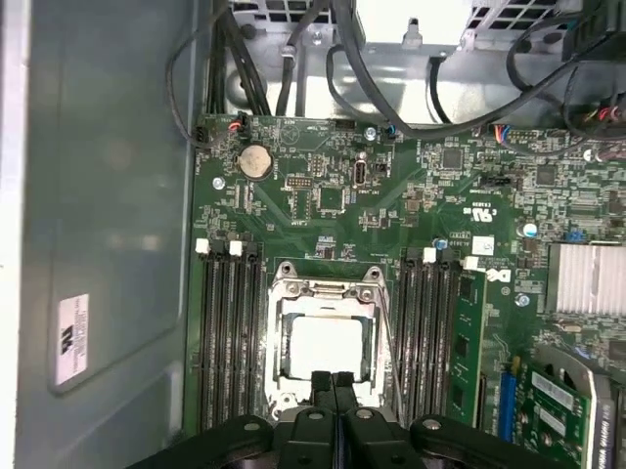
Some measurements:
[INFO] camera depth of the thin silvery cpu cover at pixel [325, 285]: 9.4 inches
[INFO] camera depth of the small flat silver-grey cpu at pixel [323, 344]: 9.4 inches
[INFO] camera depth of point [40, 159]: 4.2 inches
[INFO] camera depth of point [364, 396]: 9.4 inches
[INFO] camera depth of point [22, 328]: 4.1 inches
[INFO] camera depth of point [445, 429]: 4.1 inches
